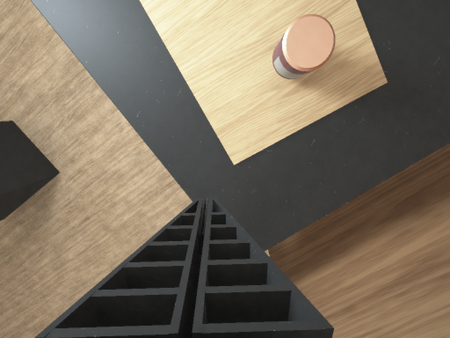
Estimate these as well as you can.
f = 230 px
Prompt: The can: how far above or below the gripper axis, as the wrist camera sees it?
(A) down 4 inches
(B) up 4 inches
Response: B

Prompt: Relative to where the hand is now, is the can left or right?
(A) right
(B) left
Response: A

Prompt: In this wrist-cam shot, is the spot at (343, 135) right of the fingers?
(A) Yes
(B) No
Response: A

Prompt: teleop check: sideways distance from claw to the spot at (359, 84)?
(A) left 11 inches
(B) right 11 inches
Response: B

Prompt: My fingers vs the spot at (246, 52): how far apart, left to right?
(A) right 2 inches
(B) left 2 inches
Response: A

Prompt: how far forward along the gripper's axis is the can relative to the finger tips
(A) 10 inches
(B) 35 inches
(C) 19 inches
(D) 67 inches
Response: A

Prompt: Report the distance the spot at (359, 84) lies ahead of the fingertips along the gripper's heading.
(A) 8 inches
(B) 24 inches
(C) 14 inches
(D) 4 inches
Response: C

Prompt: What's the approach-axis offset to the spot at (246, 52) from the fingertips?
(A) 22 inches
(B) 10 inches
(C) 14 inches
Response: C

